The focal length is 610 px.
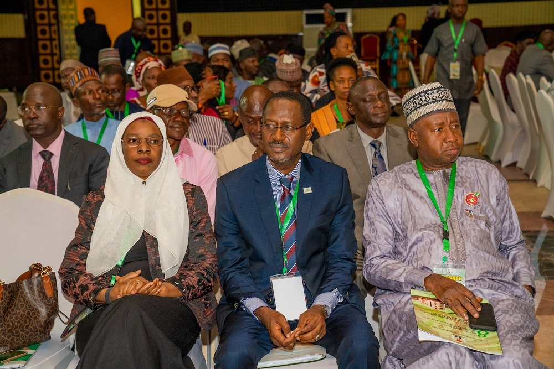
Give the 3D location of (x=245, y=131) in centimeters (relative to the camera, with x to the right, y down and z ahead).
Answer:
(-21, -35, 400)

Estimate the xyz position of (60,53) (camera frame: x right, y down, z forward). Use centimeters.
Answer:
(-481, -290, 1348)

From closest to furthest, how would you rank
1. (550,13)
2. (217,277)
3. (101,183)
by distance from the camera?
(217,277)
(101,183)
(550,13)

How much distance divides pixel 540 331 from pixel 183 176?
2316mm

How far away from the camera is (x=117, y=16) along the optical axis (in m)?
15.6

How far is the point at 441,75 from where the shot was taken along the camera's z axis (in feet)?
24.2

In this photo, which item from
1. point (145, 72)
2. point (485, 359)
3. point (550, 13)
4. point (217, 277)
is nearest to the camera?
point (485, 359)

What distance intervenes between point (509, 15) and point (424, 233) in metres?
16.4

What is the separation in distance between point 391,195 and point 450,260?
380mm

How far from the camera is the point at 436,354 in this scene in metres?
2.31

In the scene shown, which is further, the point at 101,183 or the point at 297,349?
the point at 101,183

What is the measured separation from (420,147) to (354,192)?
2.61 ft

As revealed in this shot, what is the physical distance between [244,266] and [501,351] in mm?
1124

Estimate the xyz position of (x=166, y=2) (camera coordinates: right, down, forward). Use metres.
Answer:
(-2.30, -3.79, 12.61)

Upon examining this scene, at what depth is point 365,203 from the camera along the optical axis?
2793mm

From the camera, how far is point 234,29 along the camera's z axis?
17406mm

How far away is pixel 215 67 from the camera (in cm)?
621

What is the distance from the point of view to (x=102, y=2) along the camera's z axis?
15453 mm

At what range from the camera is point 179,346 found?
99.6 inches

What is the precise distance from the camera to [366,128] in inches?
143

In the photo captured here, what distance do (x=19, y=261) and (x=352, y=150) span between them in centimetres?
186

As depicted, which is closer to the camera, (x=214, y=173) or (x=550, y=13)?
(x=214, y=173)

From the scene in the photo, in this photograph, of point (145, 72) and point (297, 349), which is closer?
point (297, 349)
